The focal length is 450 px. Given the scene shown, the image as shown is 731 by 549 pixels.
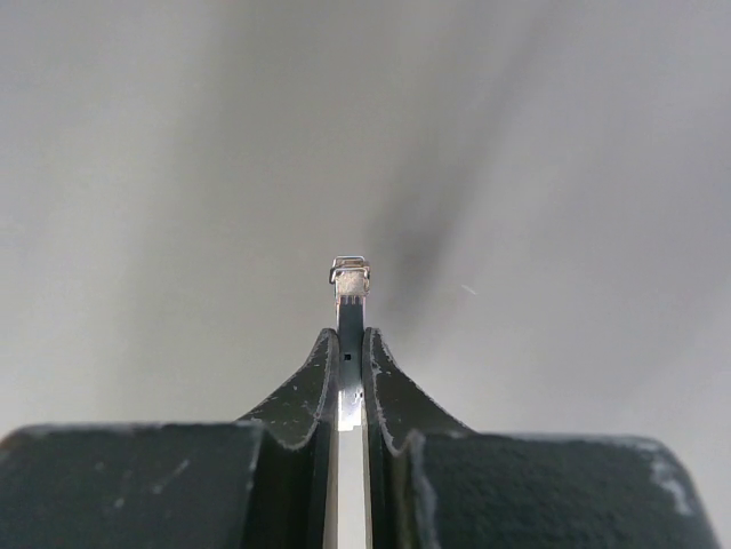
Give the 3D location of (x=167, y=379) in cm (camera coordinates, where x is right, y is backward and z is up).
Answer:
(-8.0, -17.9, -4.1)

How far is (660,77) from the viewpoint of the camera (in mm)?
147

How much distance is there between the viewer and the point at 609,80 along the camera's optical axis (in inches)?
5.82

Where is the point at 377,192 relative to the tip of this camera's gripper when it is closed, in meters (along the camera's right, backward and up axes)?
(0.008, -0.009, 0.050)

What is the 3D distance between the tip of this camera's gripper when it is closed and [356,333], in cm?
1.5

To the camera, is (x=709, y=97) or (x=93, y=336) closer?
(x=709, y=97)

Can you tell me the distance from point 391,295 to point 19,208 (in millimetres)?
138

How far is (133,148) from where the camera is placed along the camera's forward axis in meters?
0.15

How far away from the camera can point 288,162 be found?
0.15m

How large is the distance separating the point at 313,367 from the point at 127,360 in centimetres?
10.7

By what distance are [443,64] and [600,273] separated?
95 millimetres

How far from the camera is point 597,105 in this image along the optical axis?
0.15 meters

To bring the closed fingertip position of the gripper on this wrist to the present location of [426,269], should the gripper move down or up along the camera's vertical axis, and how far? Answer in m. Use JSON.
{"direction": "up", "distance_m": 0.023}

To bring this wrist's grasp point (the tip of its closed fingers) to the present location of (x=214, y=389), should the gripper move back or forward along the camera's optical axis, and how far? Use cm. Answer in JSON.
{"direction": "forward", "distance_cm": 3.2}

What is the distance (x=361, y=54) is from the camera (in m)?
0.14

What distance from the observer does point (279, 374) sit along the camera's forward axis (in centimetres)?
17.9

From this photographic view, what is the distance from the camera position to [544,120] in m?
0.15

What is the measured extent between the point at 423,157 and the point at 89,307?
0.451 ft

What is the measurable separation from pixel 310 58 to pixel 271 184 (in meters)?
0.04

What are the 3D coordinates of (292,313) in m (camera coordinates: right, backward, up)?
(-0.028, -0.171, -0.014)

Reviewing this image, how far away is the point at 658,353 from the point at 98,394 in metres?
0.23

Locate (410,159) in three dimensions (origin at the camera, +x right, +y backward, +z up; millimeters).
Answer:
(16, -155, 41)

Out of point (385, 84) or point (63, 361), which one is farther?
point (63, 361)

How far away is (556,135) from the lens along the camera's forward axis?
0.15 meters

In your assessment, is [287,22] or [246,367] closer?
[287,22]
